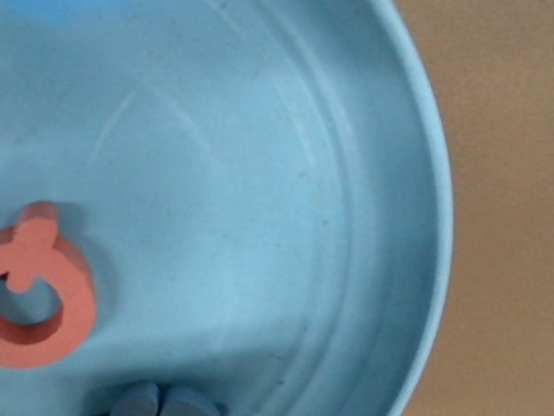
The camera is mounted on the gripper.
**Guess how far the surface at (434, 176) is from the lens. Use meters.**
About 0.119 m.

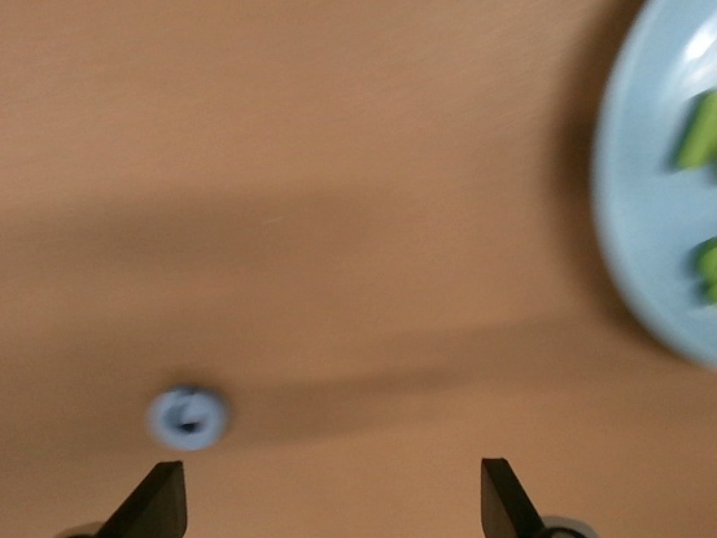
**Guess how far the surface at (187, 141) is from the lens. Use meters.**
About 0.210 m.

